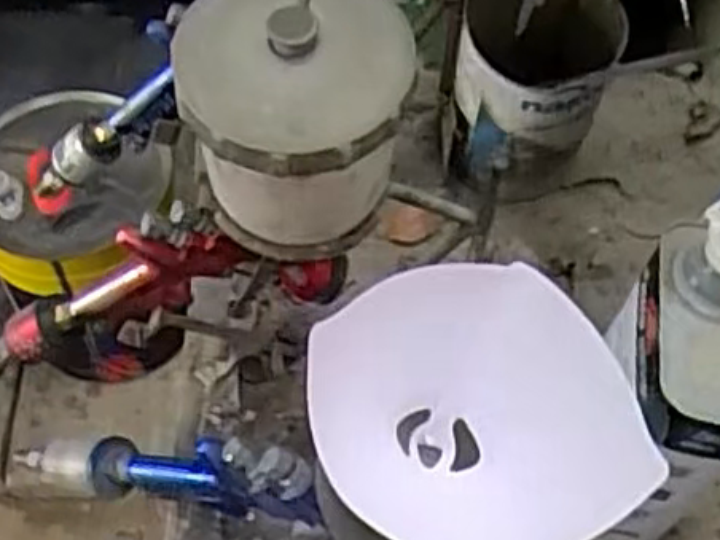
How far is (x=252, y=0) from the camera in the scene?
1.387ft

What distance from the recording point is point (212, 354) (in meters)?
0.671

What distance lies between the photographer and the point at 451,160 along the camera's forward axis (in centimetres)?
75.9

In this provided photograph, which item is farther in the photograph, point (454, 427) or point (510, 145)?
point (510, 145)

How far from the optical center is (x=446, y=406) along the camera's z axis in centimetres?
44.1

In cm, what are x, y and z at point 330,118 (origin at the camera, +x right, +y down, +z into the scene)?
(-1.2, -6.0, 41.2)

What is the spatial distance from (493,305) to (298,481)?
6.44 inches

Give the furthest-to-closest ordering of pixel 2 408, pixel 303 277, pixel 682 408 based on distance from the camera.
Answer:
pixel 2 408 > pixel 303 277 > pixel 682 408

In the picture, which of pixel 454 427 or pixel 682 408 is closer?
pixel 454 427

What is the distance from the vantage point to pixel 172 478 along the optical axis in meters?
0.594

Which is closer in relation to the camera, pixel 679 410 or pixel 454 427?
pixel 454 427

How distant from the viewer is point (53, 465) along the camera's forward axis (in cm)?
65.6

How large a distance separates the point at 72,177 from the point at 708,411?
1.568 feet

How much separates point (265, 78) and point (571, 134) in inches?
12.48

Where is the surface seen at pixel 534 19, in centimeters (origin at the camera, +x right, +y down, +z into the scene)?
(12.0, -17.2, 71.8)

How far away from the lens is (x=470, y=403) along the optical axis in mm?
439

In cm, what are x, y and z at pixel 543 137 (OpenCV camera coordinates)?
(12.1, -8.7, 68.9)

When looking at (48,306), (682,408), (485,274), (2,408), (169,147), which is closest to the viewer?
(485,274)

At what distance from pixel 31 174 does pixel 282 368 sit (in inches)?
27.51

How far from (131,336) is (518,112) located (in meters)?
0.280

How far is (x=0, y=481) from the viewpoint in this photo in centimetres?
143.7

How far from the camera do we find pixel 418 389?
17.00 inches

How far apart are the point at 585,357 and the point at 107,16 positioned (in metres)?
1.637
